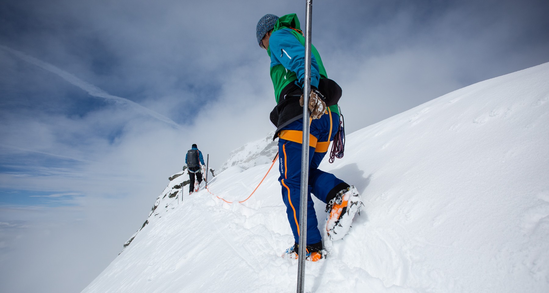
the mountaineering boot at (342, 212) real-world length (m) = 0.33
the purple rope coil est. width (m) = 0.08
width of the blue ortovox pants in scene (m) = 0.41
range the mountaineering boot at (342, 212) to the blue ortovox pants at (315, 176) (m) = 0.29
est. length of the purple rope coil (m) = 0.36
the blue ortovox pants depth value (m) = 1.66
